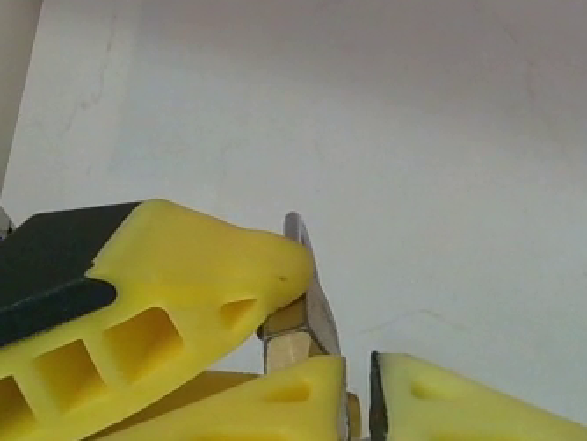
Question: Would you say the surface at column 7, row 422 lies more than 7.7 centimeters from where the camera is? Write 1 for yes and 0 for no.
Answer: 1

Question: Would you say the surface at column 67, row 109 lies more than 30 centimeters from where the camera is? Write 1 for yes and 0 for no.
Answer: 1

Question: Would you say the surface at column 152, row 113 lies more than 100 centimeters from where the camera is? Write 1 for yes and 0 for no.
Answer: 0

